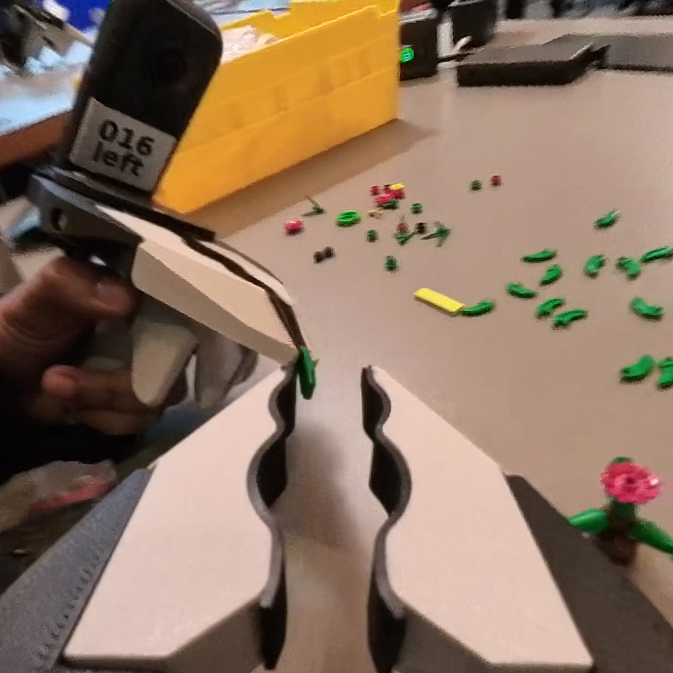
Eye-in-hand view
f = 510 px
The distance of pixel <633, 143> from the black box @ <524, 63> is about 205 mm.
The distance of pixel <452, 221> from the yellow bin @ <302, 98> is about 221 mm.
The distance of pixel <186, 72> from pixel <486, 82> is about 465 mm.
